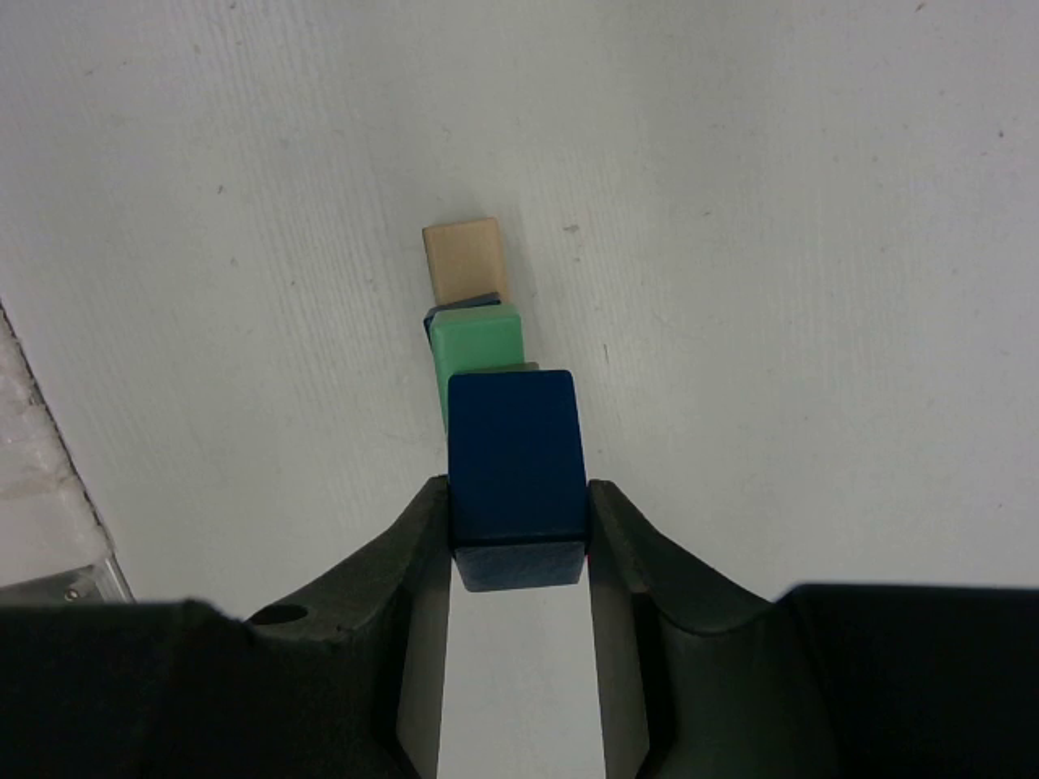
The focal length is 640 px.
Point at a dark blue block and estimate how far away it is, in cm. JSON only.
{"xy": [517, 479], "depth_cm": 13.7}
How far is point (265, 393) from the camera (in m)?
0.308
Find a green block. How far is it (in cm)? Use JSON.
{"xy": [471, 340], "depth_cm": 20.8}
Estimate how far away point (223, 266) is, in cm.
29.1
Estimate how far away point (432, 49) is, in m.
0.271
